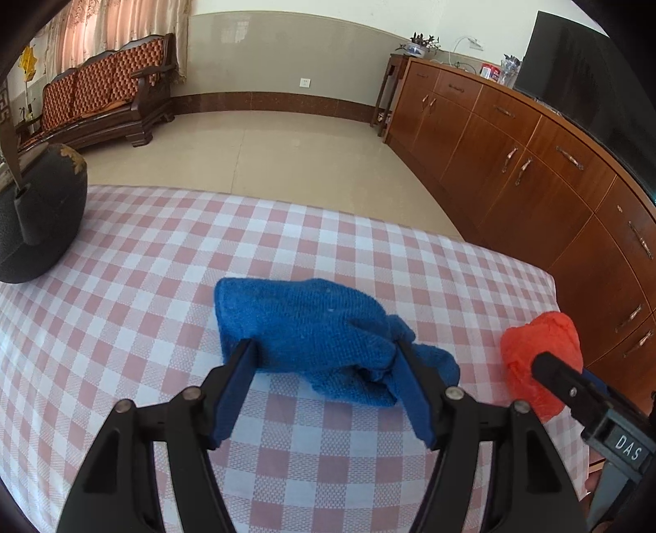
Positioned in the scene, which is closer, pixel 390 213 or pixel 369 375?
pixel 369 375

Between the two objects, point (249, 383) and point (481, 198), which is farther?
point (481, 198)

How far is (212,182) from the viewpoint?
1.027 meters

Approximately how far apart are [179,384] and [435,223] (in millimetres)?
1220

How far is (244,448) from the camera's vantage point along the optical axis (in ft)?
0.320

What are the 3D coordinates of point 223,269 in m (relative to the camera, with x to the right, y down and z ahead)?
(-0.066, -0.007, 0.162)

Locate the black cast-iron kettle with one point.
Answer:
(37, 222)

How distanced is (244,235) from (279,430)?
0.457 ft

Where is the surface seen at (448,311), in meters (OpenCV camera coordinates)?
(0.097, 0.024, 0.171)

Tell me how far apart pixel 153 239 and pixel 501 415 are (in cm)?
24.0

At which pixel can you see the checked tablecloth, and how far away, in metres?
(123, 287), 0.137 metres

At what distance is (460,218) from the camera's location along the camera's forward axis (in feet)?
3.520

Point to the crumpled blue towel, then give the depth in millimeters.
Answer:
(312, 324), 106 millimeters

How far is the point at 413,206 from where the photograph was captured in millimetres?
1167

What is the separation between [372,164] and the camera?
1.401 meters

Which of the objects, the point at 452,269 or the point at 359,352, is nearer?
the point at 359,352

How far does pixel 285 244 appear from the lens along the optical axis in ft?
0.610

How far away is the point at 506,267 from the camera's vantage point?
22.4cm

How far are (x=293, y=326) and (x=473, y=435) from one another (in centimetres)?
8.2

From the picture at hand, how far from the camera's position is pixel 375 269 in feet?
0.607
